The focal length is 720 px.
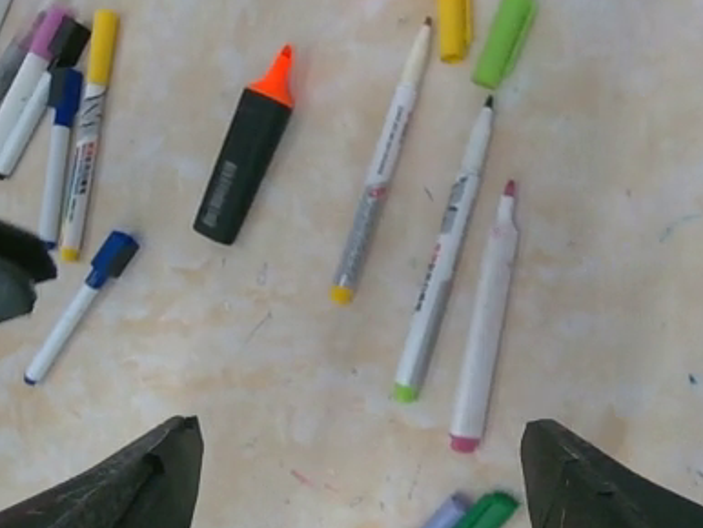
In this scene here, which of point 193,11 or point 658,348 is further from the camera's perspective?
point 193,11

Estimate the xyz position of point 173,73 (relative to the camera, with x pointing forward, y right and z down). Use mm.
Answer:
(398, -95, -101)

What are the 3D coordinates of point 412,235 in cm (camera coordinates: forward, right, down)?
(31.7, 2.7, -1.2)

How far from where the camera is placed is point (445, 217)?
30.3 cm

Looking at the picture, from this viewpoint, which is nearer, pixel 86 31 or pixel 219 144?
pixel 219 144

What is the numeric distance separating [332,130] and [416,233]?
0.069 metres

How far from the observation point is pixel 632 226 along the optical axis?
0.902 ft

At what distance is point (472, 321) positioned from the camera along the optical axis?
11.62 inches

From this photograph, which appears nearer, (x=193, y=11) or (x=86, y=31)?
(x=193, y=11)

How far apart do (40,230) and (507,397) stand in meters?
0.282

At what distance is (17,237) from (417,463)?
0.601 ft

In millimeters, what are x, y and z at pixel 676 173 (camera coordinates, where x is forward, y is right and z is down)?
(271, 124, -34)

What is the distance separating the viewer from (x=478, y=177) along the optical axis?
303 millimetres

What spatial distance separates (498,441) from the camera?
0.933 feet

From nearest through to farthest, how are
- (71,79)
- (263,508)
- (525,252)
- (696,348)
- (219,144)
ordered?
(696,348), (525,252), (263,508), (219,144), (71,79)

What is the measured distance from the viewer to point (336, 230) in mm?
336

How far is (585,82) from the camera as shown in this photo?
0.294 meters

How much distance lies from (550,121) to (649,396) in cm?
11.8

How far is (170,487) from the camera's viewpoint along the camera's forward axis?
0.411 feet

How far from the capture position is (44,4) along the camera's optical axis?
457mm

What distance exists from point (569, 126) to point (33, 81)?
12.36 inches

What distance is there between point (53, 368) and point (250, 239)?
14.7 centimetres

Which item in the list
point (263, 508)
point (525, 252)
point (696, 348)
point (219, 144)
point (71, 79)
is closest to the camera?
point (696, 348)
